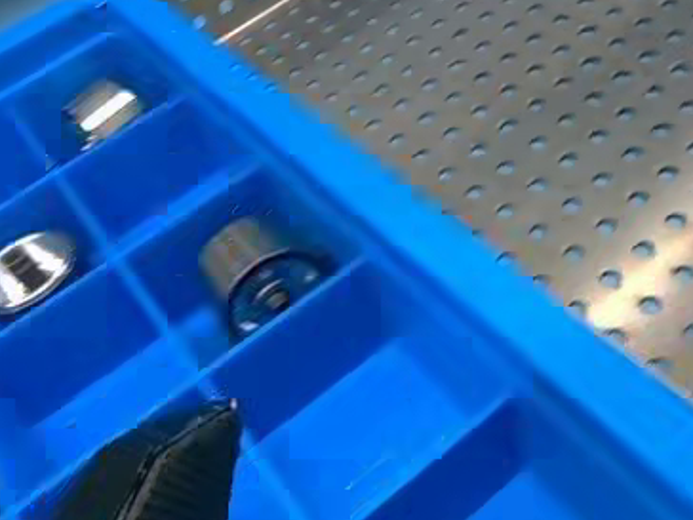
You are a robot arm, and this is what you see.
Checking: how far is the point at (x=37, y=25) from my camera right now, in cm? 29.6
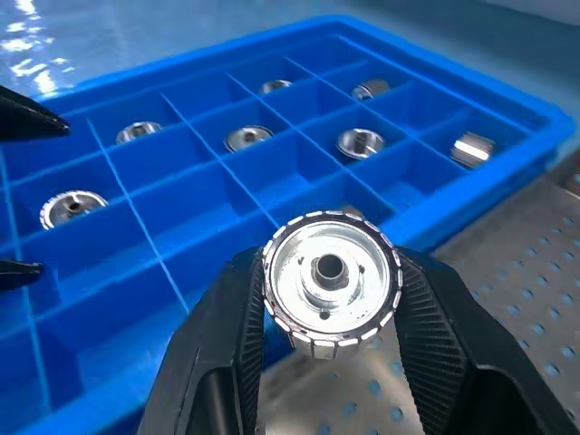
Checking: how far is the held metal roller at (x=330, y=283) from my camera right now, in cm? 9.0
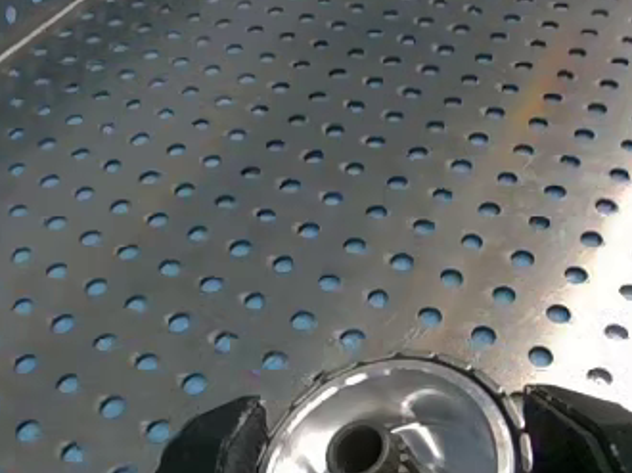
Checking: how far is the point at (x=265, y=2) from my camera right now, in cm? 35.0
